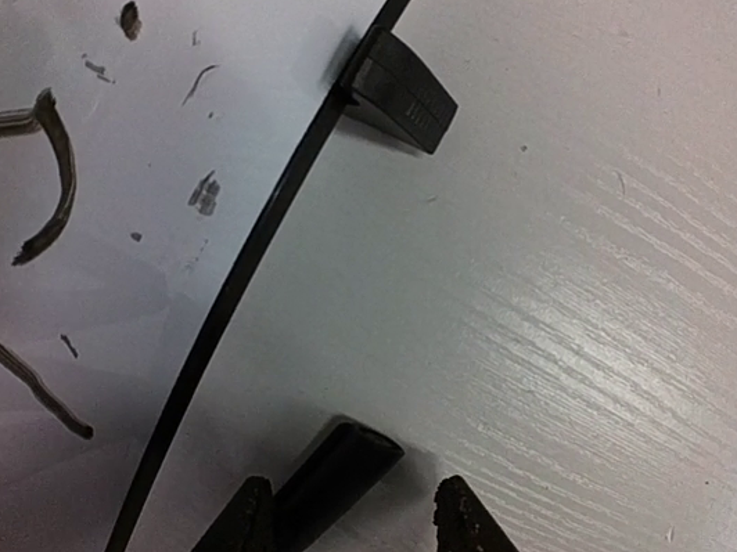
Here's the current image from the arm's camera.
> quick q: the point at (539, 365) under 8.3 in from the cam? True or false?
True
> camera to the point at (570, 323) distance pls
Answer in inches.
4 in
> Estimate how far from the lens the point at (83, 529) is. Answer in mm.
74 mm
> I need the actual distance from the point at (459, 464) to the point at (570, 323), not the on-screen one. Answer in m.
0.04 m
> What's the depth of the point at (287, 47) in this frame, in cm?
7 cm
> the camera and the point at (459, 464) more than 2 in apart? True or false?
True
